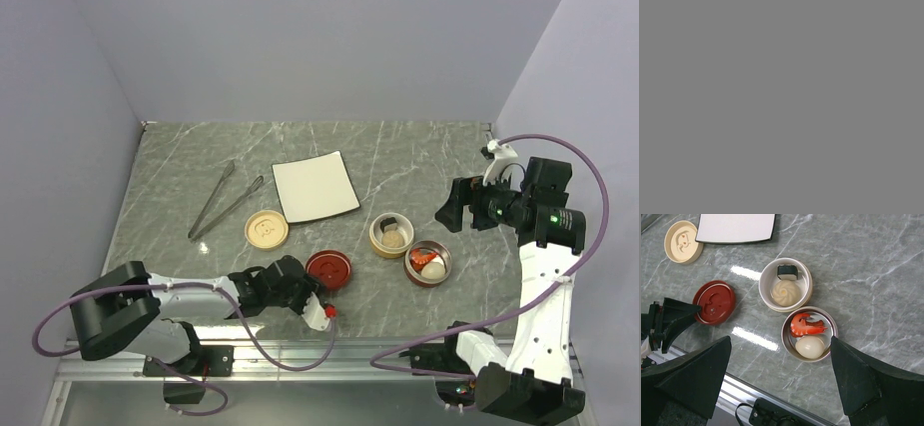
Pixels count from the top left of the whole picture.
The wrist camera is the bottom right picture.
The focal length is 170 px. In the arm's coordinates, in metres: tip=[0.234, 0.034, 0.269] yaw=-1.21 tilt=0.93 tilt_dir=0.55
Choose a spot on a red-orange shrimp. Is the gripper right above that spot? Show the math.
Red-orange shrimp: at (799, 327)
Spot straight below the gripper: (811, 331)
Offset right in the image ≈ -0.023 m
Offset up in the image ≈ 0.008 m
Image right, in the arm's axes = (cos(yaw), sin(yaw)) = (cos(-1.21), sin(-1.21)) = (0.353, -0.936)
Image up, in the arm's axes = (-sin(yaw), cos(yaw)) = (0.936, 0.353)
Move = offset right × image right + offset up × image up = -0.023 × (0.353, -0.936) + 0.008 × (0.936, 0.353) = (-0.001, 0.024) m
Goal = tip + move = (0.234, 0.034) + (-0.001, 0.024) = (0.233, 0.058) m
Distance to move = √((-0.001)² + 0.024²) = 0.024 m
Lined up (within 0.02 m)? 0.024 ≥ 0.02, so no
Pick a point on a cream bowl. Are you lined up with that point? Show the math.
Cream bowl: at (805, 298)
Spot straight below the gripper: (811, 331)
Offset right in the image ≈ -0.009 m
Offset up in the image ≈ 0.066 m
Image right, in the arm's axes = (cos(yaw), sin(yaw)) = (cos(-1.21), sin(-1.21)) = (0.353, -0.936)
Image up, in the arm's axes = (-sin(yaw), cos(yaw)) = (0.936, 0.353)
Move = offset right × image right + offset up × image up = -0.009 × (0.353, -0.936) + 0.066 × (0.936, 0.353) = (0.059, 0.032) m
Goal = tip + move = (0.234, 0.034) + (0.059, 0.032) = (0.293, 0.066) m
Distance to move = √(0.059² + 0.032²) = 0.067 m
Lined up (within 0.02 m)? 0.067 ≥ 0.02, so no
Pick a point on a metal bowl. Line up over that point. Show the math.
Metal bowl: at (789, 342)
Spot straight below the gripper: (811, 331)
Offset right in the image ≈ -0.050 m
Offset up in the image ≈ -0.026 m
Image right, in the arm's axes = (cos(yaw), sin(yaw)) = (cos(-1.21), sin(-1.21)) = (0.353, -0.936)
Image up, in the arm's axes = (-sin(yaw), cos(yaw)) = (0.936, 0.353)
Move = offset right × image right + offset up × image up = -0.050 × (0.353, -0.936) + (-0.026) × (0.936, 0.353) = (-0.042, 0.038) m
Goal = tip + move = (0.234, 0.034) + (-0.042, 0.038) = (0.192, 0.072) m
Distance to move = √((-0.042)² + 0.038²) = 0.057 m
Lined up to begin with (within 0.02 m)? 0.057 ≥ 0.02, so no
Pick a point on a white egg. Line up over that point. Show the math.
White egg: at (809, 346)
Spot straight below the gripper: (811, 331)
Offset right in the image ≈ -0.004 m
Offset up in the image ≈ -0.033 m
Image right, in the arm's axes = (cos(yaw), sin(yaw)) = (cos(-1.21), sin(-1.21)) = (0.353, -0.936)
Image up, in the arm's axes = (-sin(yaw), cos(yaw)) = (0.936, 0.353)
Move = offset right × image right + offset up × image up = -0.004 × (0.353, -0.936) + (-0.033) × (0.936, 0.353) = (-0.032, -0.008) m
Goal = tip + move = (0.234, 0.034) + (-0.032, -0.008) = (0.202, 0.026) m
Distance to move = √((-0.032)² + (-0.008)²) = 0.033 m
Lined up to begin with (within 0.02 m)? 0.033 ≥ 0.02, so no
